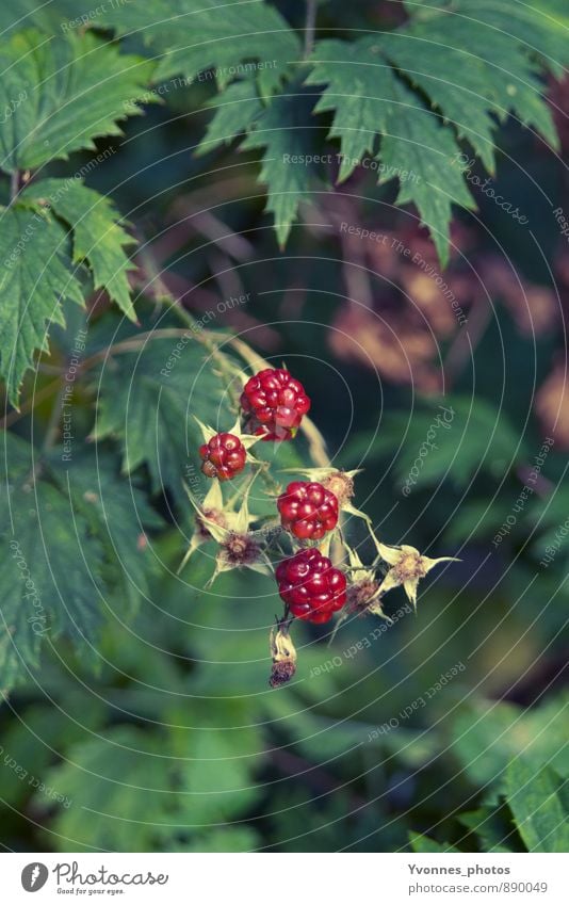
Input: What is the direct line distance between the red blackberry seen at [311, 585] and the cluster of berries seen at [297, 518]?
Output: approx 1.4 centimeters
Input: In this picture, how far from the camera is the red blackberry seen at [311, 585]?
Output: About 27.5 centimeters.
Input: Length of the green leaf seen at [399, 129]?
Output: I'd put the green leaf seen at [399, 129] at 5.4 centimeters.
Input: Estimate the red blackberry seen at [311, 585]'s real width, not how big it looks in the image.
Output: Maybe 1.4 centimeters.
